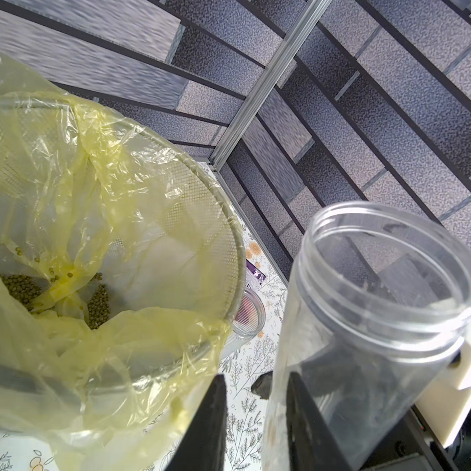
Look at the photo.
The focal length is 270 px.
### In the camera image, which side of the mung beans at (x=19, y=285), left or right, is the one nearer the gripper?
right

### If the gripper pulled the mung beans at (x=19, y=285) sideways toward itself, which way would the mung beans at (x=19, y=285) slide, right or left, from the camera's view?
right

